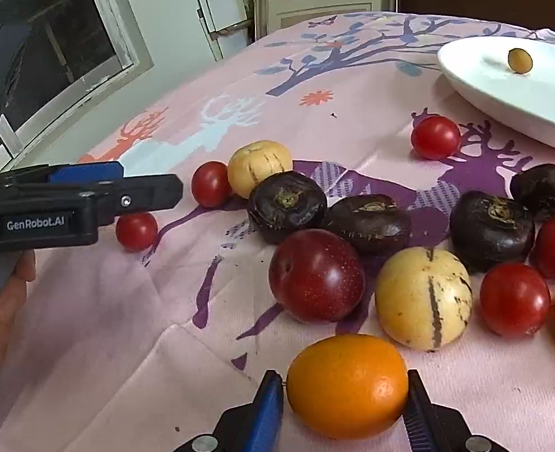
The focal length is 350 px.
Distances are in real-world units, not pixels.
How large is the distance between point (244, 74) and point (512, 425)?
462 millimetres

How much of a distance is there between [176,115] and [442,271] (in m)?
0.362

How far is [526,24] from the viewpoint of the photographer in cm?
75.2

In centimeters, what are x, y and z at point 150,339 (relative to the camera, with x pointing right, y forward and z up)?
(-6.9, 16.8, -5.6)

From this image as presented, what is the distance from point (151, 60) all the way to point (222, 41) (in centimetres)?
34.1

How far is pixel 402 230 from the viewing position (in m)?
0.148

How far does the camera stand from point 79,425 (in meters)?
0.142

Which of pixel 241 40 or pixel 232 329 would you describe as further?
pixel 241 40

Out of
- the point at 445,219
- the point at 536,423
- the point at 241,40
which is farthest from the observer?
the point at 241,40

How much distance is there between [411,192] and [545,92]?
0.686 feet

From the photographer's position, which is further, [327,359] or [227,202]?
[227,202]

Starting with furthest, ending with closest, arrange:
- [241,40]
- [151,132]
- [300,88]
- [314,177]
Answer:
1. [241,40]
2. [151,132]
3. [300,88]
4. [314,177]

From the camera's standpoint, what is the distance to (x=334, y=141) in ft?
0.816

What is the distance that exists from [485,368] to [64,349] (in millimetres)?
238

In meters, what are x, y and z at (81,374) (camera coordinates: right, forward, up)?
(-0.121, 0.167, -0.078)

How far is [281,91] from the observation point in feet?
1.161

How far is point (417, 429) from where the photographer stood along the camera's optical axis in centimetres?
7.8

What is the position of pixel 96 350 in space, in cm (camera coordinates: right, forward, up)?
(-11.1, 17.6, -6.6)

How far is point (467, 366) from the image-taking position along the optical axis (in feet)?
0.361

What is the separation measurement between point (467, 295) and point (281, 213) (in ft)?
0.328

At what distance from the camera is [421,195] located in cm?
18.4

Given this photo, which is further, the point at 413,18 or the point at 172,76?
the point at 172,76

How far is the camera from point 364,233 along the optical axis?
0.149 metres
